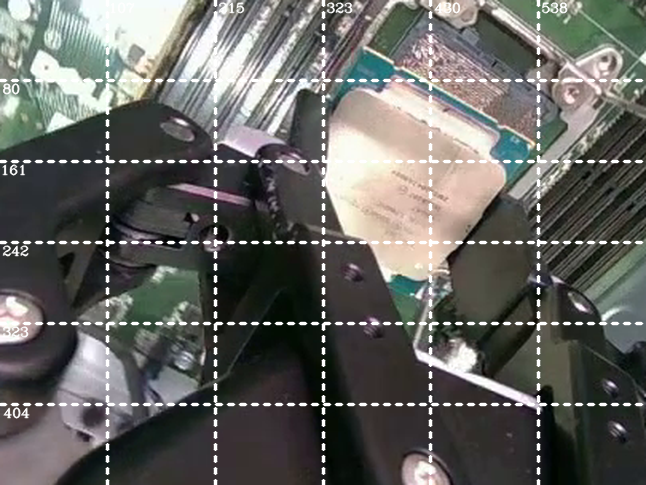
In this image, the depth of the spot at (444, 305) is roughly 9 in.
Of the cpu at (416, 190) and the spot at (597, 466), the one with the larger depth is the cpu at (416, 190).
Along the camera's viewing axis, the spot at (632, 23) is 7 in out.
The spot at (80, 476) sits 2 in from the camera.
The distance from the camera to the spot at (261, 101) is 8 in.
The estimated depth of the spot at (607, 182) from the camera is 8 in.
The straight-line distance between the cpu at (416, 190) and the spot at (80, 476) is 4 in.
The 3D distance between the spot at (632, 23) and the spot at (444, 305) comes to 4 in.
